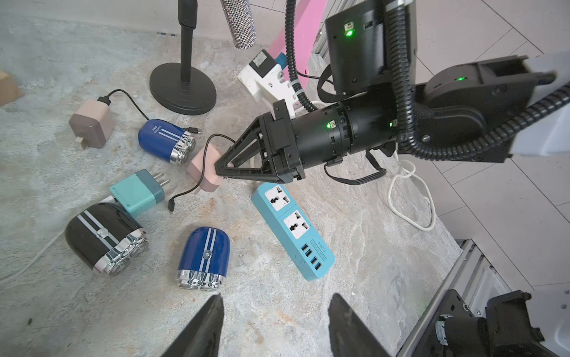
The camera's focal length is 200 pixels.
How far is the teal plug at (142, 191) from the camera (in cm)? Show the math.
Real size ≈ 4.4 cm
Edge pixels: (133, 174), (151, 207)
Size in the image = sqrt((151 - 133)^2 + (207 - 174)^2) = 38 px
Distance from the camera = focal length * real size / size in the image = 200 * 4.4 / 38 = 23.2 cm
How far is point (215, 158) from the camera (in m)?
0.262
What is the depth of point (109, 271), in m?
0.203
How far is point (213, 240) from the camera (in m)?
0.243
